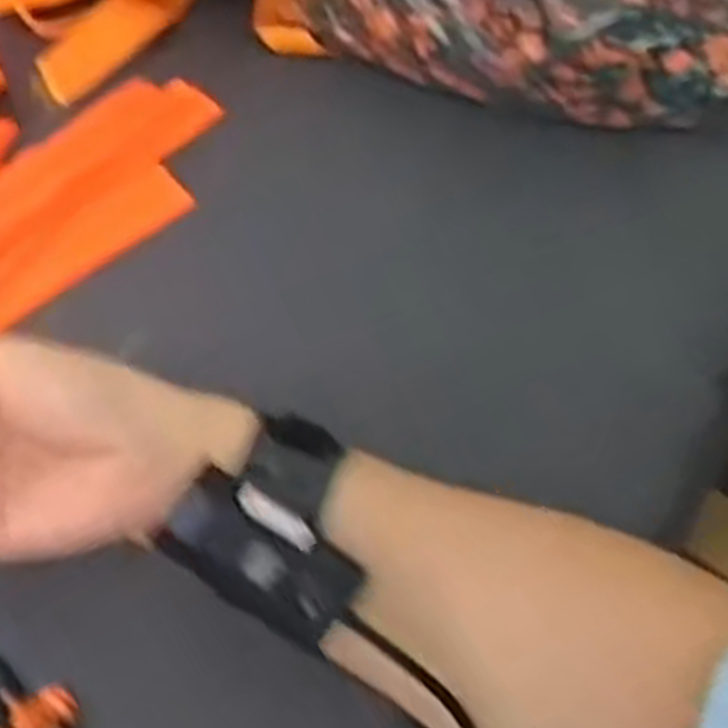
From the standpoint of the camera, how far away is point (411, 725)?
1.533ft

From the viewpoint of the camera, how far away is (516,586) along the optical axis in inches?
17.77

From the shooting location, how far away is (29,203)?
0.596 m

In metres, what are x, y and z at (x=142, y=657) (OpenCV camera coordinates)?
(-0.085, 0.113, 0.494)

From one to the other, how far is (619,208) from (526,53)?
0.423 feet

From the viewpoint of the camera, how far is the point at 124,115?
62.7 cm

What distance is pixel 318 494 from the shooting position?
0.447 m

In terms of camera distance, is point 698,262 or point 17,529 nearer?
point 17,529

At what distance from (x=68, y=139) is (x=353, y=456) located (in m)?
0.261

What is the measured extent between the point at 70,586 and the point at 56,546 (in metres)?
0.052

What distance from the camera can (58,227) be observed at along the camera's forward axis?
59.5 cm

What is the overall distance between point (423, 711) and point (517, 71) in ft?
0.950

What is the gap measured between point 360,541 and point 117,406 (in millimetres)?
99

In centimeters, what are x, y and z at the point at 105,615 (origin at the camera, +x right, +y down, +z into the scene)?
(-10.1, 9.8, 50.1)

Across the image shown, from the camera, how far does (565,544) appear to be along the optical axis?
460 millimetres

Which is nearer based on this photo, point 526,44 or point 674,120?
point 526,44

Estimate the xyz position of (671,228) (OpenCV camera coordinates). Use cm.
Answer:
(16.4, -7.2, 64.0)

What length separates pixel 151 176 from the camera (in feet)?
2.008

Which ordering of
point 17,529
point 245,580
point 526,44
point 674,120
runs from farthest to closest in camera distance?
1. point 674,120
2. point 526,44
3. point 17,529
4. point 245,580

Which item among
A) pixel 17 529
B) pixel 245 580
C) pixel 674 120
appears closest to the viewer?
pixel 245 580

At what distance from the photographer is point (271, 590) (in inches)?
16.09

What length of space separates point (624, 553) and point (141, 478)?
180 millimetres

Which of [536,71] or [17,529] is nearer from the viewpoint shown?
[17,529]
